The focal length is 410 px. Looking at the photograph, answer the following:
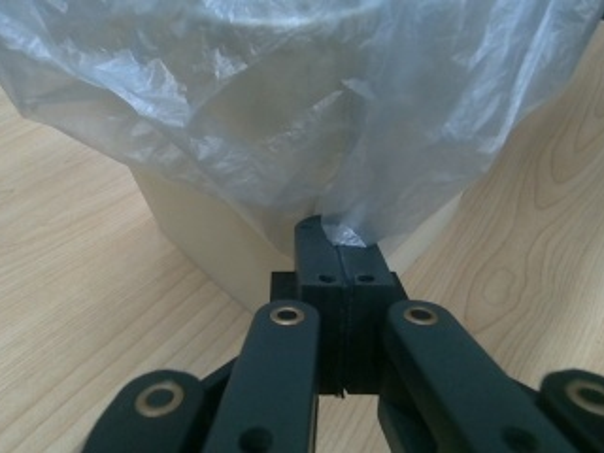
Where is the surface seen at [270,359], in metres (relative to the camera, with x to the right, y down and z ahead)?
(-0.005, 0.020, 0.062)

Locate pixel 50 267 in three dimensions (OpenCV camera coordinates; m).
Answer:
(-0.142, 0.023, 0.224)

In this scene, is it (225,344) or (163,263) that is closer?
(225,344)

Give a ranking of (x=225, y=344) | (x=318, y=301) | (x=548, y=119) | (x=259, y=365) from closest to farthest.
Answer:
1. (x=259, y=365)
2. (x=318, y=301)
3. (x=225, y=344)
4. (x=548, y=119)

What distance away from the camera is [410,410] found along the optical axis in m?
0.069

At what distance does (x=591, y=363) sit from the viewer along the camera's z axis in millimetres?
179

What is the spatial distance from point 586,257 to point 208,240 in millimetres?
192

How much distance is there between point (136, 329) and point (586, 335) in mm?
208

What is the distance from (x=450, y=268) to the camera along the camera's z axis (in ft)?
0.702

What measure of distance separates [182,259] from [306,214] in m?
0.133

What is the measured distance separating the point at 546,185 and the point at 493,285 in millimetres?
90

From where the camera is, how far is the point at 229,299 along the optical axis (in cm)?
20.6

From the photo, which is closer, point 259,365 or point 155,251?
point 259,365

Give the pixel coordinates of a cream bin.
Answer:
(208, 227)

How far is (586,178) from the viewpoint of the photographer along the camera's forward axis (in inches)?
10.15

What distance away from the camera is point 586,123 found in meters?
0.297

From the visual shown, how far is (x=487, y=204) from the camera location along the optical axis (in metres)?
0.245

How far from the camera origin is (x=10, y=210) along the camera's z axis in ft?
0.838
